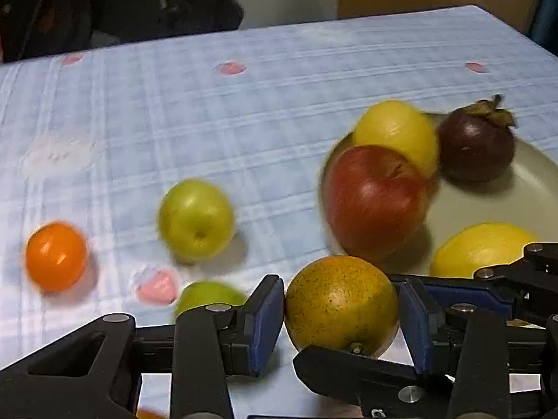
Input: Which object would measure longer with a ruler, the red apple or the green fruit at (197, 215)? Answer in JSON.
Output: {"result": "red apple"}
Input: When the green fruit at (197, 215) is moved to the red apple, does it go right or left in the photo? Answer in JSON.
Output: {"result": "right"}
Input: Horizontally, relative to the green fruit at (197, 215), is the plate at (533, 195) left or right in the picture? Answer in JSON.
Output: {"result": "right"}
